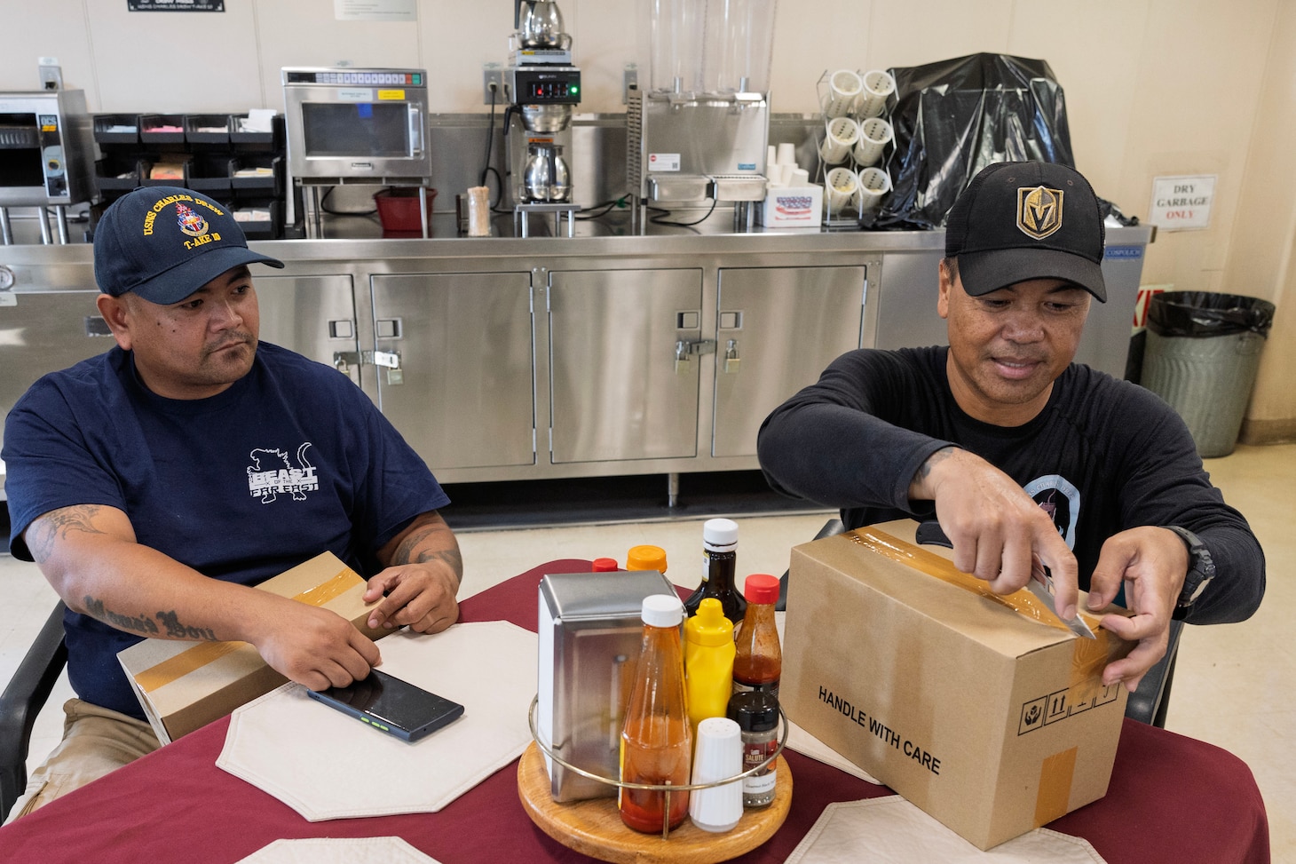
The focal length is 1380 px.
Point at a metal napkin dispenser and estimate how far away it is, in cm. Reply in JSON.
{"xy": [588, 671], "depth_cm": 111.7}
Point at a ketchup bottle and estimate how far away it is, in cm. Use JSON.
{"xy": [656, 724], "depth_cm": 110.0}
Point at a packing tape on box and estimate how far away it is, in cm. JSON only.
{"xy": [1015, 601], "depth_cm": 118.4}
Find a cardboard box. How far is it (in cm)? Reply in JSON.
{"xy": [946, 685], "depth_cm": 114.7}
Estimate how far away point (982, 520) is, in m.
1.174
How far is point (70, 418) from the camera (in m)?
1.586
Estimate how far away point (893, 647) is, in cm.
119.7
